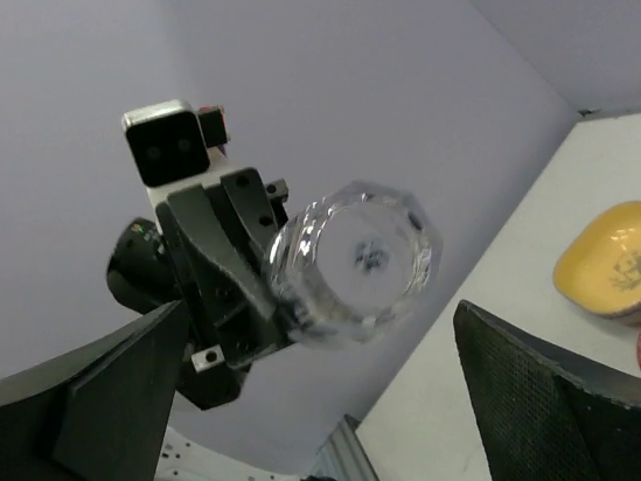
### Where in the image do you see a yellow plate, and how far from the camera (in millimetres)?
(x=622, y=256), 544 millimetres

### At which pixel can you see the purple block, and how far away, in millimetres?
The camera can't see the purple block from here.

